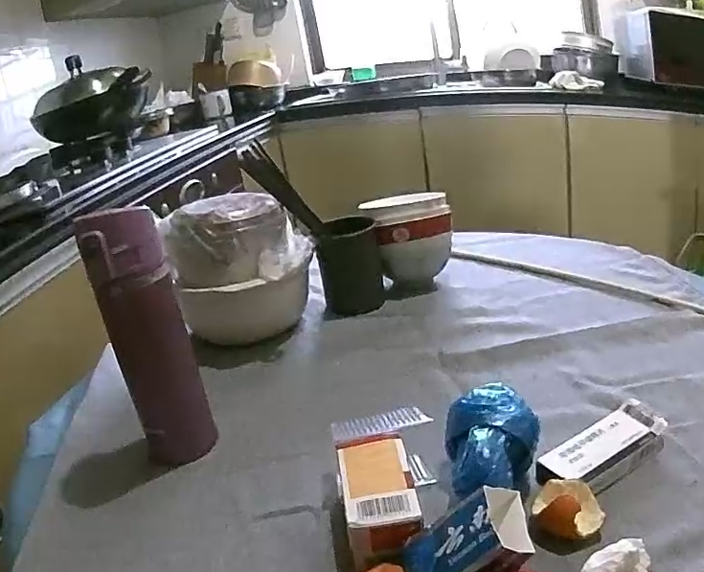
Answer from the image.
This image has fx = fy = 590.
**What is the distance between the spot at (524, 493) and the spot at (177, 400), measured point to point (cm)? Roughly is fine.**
28

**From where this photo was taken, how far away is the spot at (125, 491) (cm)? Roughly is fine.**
45

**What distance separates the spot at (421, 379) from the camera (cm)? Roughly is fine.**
56

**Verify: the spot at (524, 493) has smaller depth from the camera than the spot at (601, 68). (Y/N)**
Y

